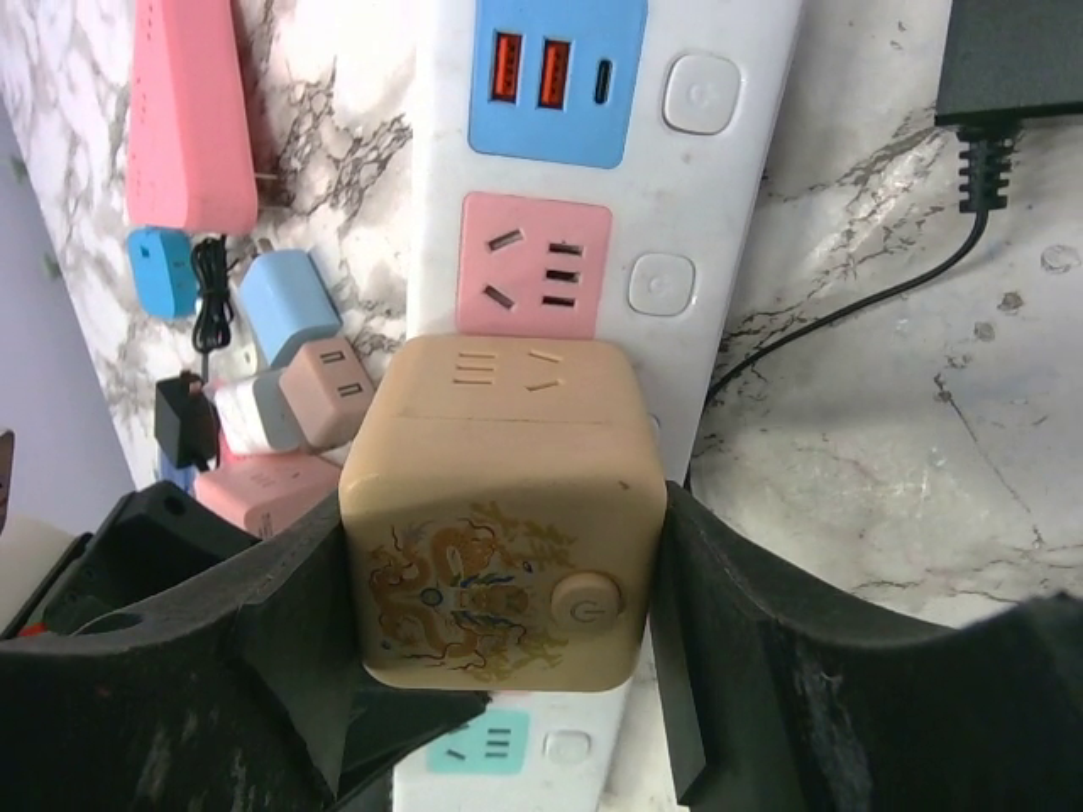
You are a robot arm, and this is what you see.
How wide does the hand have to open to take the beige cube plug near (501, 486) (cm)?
about 5.4 centimeters
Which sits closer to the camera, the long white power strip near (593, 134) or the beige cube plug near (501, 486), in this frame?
the beige cube plug
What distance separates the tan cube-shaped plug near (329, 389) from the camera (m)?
about 0.299 meters
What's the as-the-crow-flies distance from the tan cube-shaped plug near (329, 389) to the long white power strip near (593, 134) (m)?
about 0.200 meters
